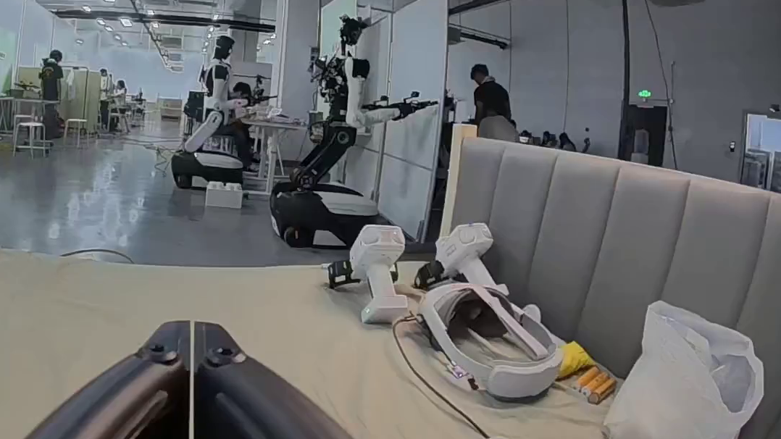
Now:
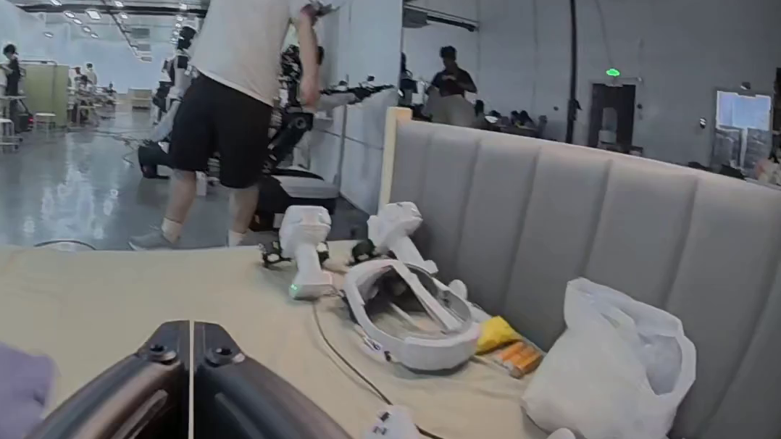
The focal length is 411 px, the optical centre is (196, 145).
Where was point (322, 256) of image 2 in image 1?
[393, 278]
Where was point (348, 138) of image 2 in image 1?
[387, 154]
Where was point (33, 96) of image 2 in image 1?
[65, 102]
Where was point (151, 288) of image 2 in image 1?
[215, 310]
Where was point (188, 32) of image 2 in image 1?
[226, 42]
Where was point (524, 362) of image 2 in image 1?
[601, 387]
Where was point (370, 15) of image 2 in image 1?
[411, 30]
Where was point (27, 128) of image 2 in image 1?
[59, 133]
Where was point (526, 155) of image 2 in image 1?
[605, 174]
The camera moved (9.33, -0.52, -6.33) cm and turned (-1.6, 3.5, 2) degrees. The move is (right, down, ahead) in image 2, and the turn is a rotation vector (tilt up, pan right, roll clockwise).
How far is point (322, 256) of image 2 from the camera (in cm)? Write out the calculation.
Same point in image 1: (393, 278)
Lens distortion: too large to triangulate
Depth by eye ≈ 89.4 cm
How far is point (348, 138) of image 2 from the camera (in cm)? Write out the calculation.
Same point in image 1: (387, 154)
Lens distortion: too large to triangulate
Depth by eye ≈ 333.7 cm
